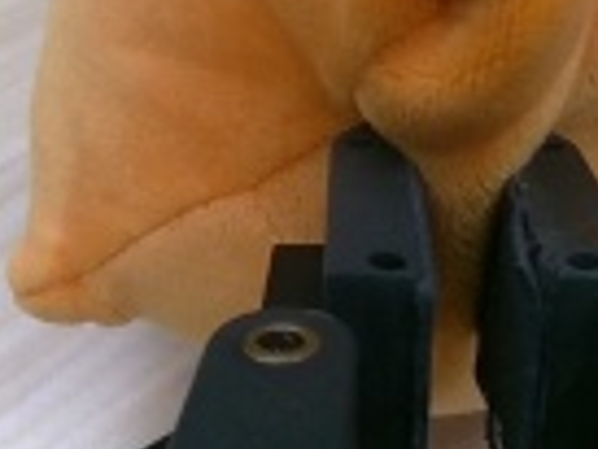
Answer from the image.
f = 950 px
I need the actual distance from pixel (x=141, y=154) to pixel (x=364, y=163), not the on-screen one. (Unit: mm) 32 mm
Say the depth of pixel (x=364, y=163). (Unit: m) 0.095 m
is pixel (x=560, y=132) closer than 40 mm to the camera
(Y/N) N
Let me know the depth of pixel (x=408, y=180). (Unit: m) 0.092 m
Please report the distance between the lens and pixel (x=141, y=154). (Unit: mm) 115 mm
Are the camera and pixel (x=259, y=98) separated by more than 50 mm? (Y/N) Y
